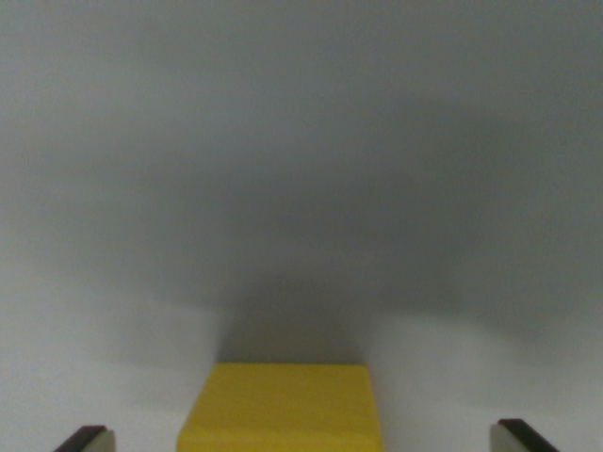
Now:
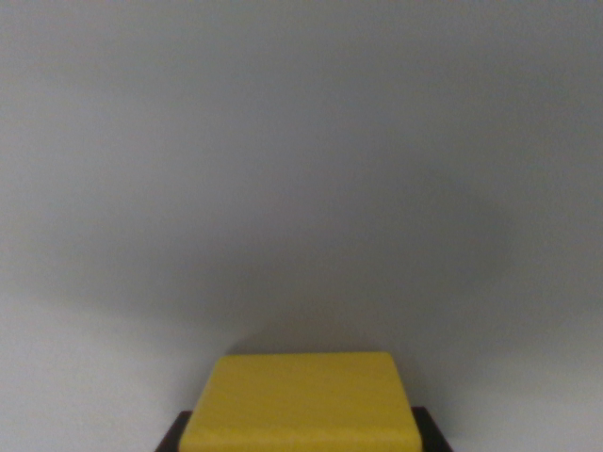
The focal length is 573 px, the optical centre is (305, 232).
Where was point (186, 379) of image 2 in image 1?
[171, 390]
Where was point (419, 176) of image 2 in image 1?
[377, 209]
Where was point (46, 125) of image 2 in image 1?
[46, 166]
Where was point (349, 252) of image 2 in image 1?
[316, 276]
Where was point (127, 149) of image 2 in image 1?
[118, 186]
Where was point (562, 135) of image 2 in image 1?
[501, 172]
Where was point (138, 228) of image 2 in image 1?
[128, 256]
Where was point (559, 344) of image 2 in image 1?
[504, 357]
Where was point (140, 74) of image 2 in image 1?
[129, 121]
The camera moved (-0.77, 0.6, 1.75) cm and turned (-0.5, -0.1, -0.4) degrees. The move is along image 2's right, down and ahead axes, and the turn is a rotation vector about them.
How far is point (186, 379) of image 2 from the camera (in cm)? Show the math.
In image 1: (171, 390)
Lens distortion: small
Without the rotation = (171, 390) rotated by (0.5, 0.1, 0.4) degrees = (171, 384)
Disparity in x = 171 - 186 = -15 px
Pixels from centre = 171 - 305 = -134 px
Depth = (focal length × move right - pixels from centre × move ahead) / disparity = (573 × (-0.77) - (-134) × 1.75) / (-15) = (-441.21 - (-234.5)) / (-15) = -206.71 / (-15) = 13.8 cm
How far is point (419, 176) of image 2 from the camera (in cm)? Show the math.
In image 1: (377, 209)
Lens distortion: small
Without the rotation = (377, 209) rotated by (0.5, 0.1, 0.4) degrees = (378, 204)
Disparity in x = 378 - 419 = -41 px
Pixels from centre = 378 - 305 = 73 px
Depth = (focal length × move right - pixels from centre × move ahead) / disparity = (573 × (-0.77) - 73 × 1.75) / (-41) = (-441.21 - 127.75) / (-41) = -568.96 / (-41) = 13.9 cm
